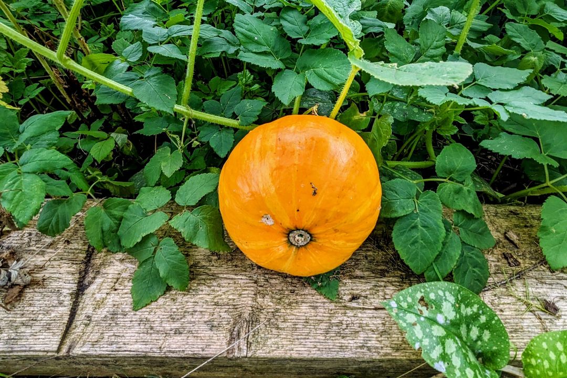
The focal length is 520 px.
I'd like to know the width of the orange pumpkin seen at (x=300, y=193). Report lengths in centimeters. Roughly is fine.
23 centimeters.

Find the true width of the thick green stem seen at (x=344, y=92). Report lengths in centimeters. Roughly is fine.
1 centimeter.

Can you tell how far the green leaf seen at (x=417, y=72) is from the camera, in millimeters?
599 millimeters.

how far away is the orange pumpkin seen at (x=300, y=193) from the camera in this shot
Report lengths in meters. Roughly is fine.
0.71 meters.

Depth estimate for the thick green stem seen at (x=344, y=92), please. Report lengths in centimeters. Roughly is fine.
76 centimeters.

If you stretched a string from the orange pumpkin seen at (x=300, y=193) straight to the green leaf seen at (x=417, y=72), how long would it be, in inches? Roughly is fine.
9 inches.

